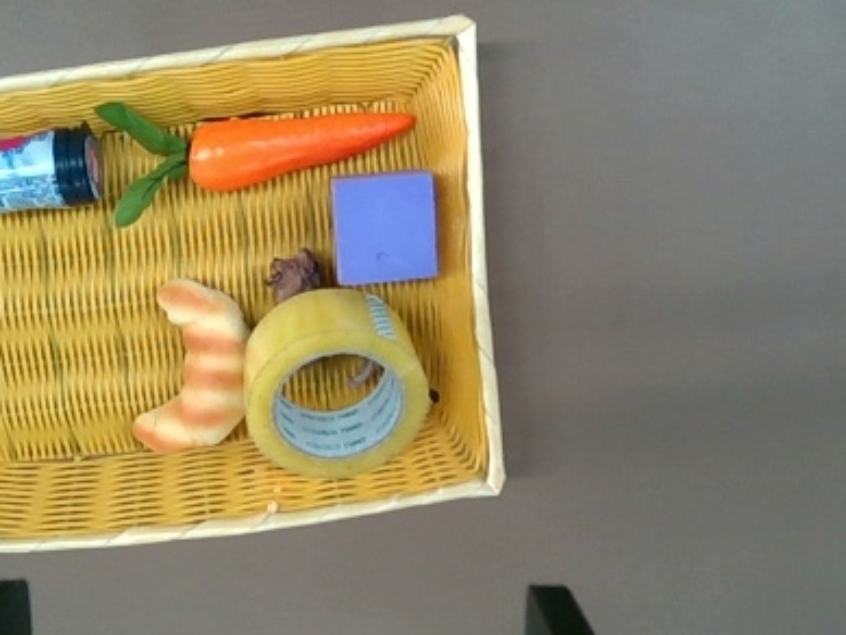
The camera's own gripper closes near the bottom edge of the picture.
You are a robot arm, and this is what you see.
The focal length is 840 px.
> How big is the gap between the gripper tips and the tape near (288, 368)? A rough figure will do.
33 centimetres.
